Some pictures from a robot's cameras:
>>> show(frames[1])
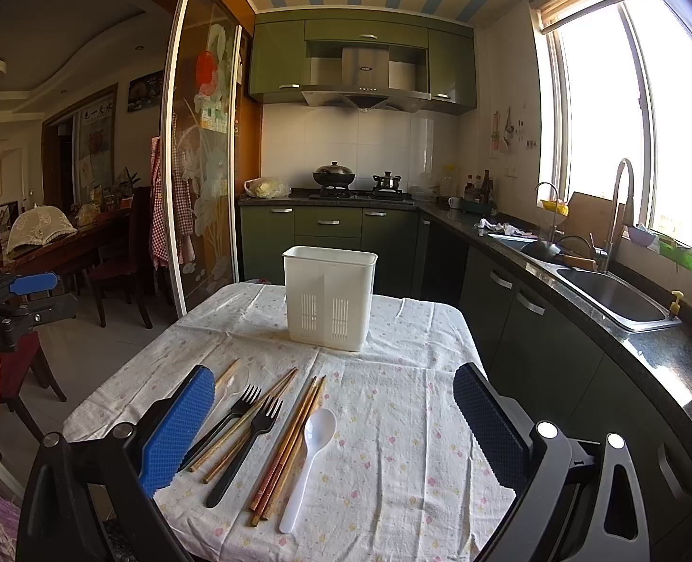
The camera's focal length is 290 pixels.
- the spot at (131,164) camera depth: 2.303 metres
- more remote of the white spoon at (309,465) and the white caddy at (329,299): the white caddy
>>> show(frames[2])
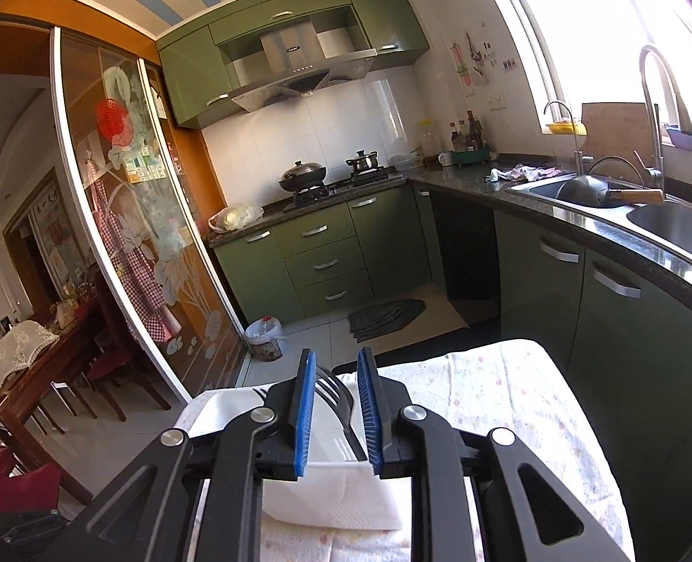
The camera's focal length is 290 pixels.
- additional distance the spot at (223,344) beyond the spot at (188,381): 0.441 metres
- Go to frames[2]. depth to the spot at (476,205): 0.924 metres
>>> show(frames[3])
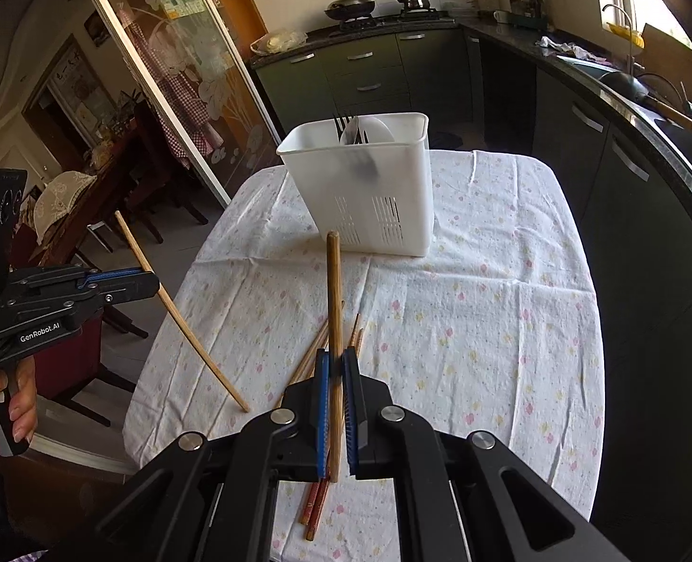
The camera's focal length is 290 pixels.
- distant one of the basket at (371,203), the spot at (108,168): the spot at (108,168)
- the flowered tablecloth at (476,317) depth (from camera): 0.283 metres
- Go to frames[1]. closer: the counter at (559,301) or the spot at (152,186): the counter at (559,301)
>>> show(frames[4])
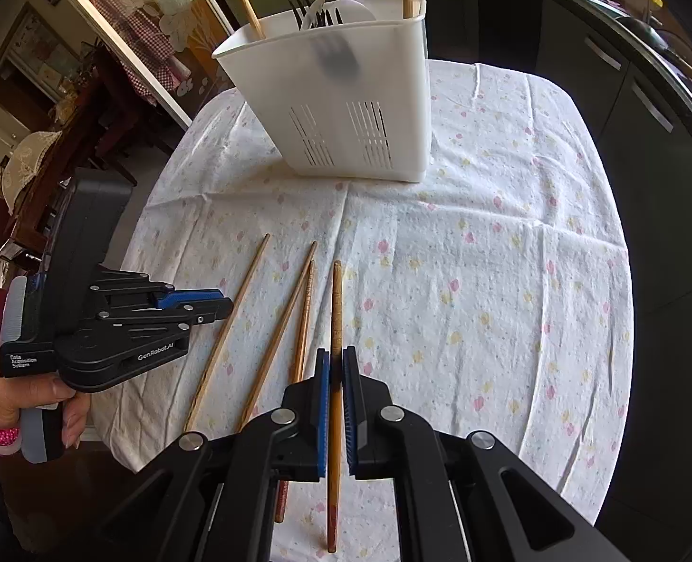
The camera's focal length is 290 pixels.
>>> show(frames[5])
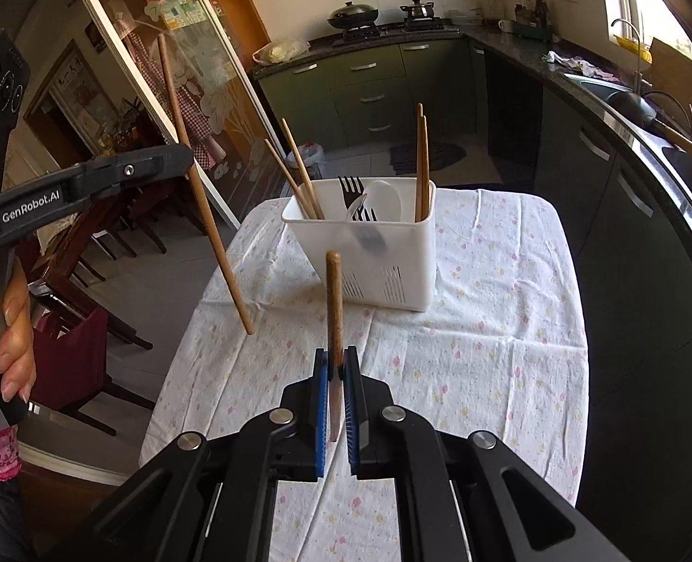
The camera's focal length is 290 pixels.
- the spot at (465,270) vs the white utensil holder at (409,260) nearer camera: the white utensil holder at (409,260)
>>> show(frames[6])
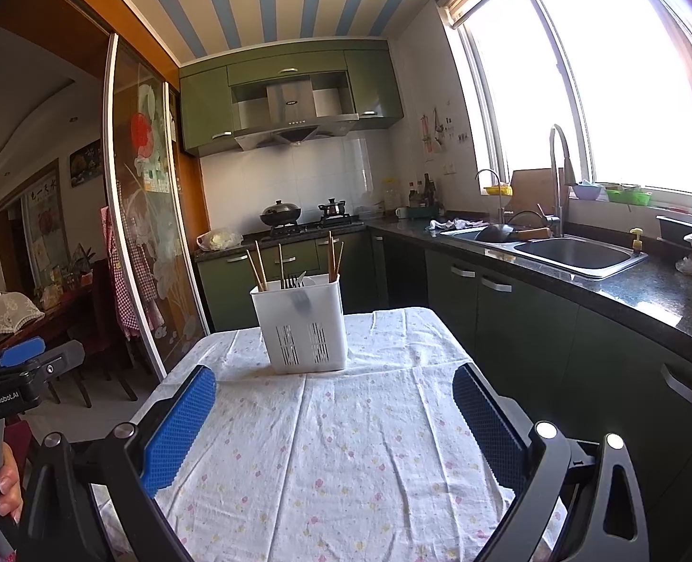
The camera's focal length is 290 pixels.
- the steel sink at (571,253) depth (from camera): 0.837 metres
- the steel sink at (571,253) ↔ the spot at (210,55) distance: 2.647 metres
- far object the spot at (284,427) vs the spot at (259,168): the spot at (259,168)
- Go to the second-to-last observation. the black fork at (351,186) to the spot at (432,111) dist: 1.699 metres
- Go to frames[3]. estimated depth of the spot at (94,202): 1.267 metres
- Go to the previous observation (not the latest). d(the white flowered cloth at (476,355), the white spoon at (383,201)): 0.198 metres
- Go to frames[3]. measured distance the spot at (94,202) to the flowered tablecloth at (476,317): 2.025 metres
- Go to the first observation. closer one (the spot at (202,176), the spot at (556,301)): the spot at (556,301)
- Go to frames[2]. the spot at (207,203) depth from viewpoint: 1.845 metres
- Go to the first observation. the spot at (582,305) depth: 0.500 metres
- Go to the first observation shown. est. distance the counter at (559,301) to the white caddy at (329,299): 0.543 metres
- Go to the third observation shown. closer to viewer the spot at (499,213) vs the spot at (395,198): the spot at (395,198)
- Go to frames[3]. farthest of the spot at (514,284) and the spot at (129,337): the spot at (129,337)
